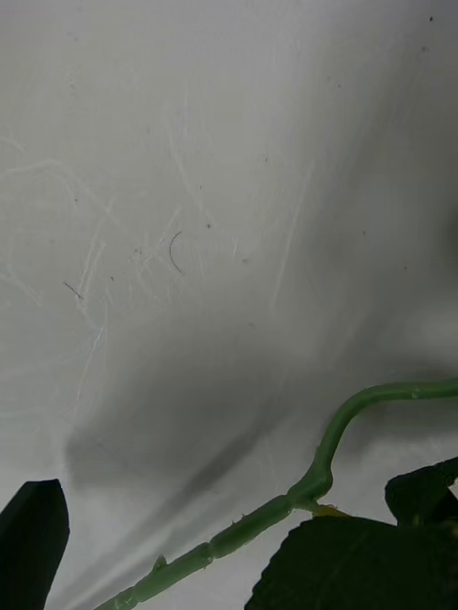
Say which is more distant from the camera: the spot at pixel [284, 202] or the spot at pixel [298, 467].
the spot at pixel [298, 467]
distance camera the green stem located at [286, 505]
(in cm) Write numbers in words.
twelve centimetres
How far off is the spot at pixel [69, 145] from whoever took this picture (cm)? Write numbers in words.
eight centimetres
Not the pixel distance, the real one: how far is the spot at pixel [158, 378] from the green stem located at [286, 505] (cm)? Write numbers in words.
six centimetres
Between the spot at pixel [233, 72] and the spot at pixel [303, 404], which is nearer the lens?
the spot at pixel [233, 72]
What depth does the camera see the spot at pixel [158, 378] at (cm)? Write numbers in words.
ten centimetres
